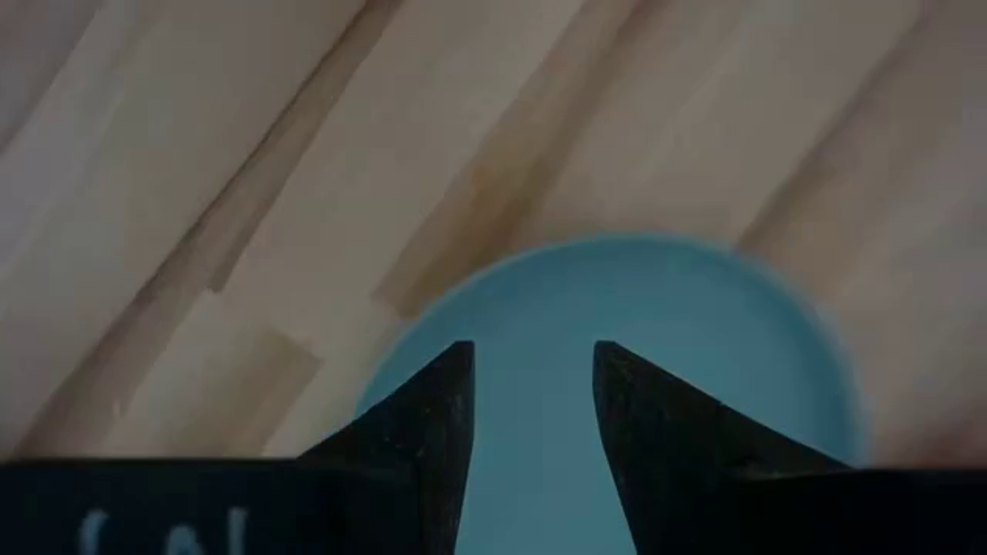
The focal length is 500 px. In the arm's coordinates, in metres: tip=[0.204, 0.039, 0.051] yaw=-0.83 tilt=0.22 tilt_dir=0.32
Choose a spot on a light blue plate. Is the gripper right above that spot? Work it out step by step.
Light blue plate: at (653, 292)
Going straight down, the gripper lands at: (511, 312)
Error right in the picture ≈ 0.051 m
Error up in the picture ≈ 0.006 m
Picture right, in the arm's axes = (cos(yaw), sin(yaw)) = (cos(-0.83), sin(-0.83)) = (0.675, -0.738)
Picture up, in the arm's axes = (-sin(yaw), cos(yaw)) = (0.738, 0.675)
Move = error right · picture right + error up · picture up = 0.051 · (0.675, -0.738) + 0.006 · (0.738, 0.675) = (0.039, -0.034) m
Target = tip + move = (0.204, 0.039) + (0.039, -0.034) = (0.243, 0.005) m
Length of the move = √(0.039² + (-0.034)²) = 0.052 m
Lined up (within 0.02 m)? 0.052 ≥ 0.02, so no
